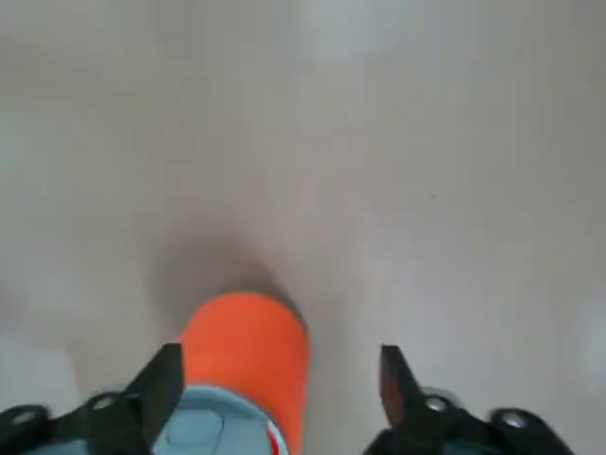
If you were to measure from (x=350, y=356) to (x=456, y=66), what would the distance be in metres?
0.441

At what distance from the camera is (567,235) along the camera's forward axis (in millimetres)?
522

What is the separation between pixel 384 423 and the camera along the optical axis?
61.4 centimetres

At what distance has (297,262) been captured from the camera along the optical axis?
1.815ft

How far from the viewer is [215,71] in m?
0.487

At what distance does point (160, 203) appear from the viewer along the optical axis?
0.543 m

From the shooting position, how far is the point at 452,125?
1.591ft

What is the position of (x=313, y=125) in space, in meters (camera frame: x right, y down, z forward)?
(0.014, -0.135, 0.496)

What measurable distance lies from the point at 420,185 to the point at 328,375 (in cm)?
33.4

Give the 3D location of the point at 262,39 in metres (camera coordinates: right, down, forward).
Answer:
(-0.051, -0.238, 0.472)

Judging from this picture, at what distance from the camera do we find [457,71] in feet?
1.530

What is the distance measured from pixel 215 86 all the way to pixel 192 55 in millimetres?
48

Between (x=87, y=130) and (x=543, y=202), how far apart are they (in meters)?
0.643

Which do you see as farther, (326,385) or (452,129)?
(326,385)

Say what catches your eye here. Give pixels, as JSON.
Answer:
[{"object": "bin", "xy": [245, 356]}]

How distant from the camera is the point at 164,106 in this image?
19.85 inches
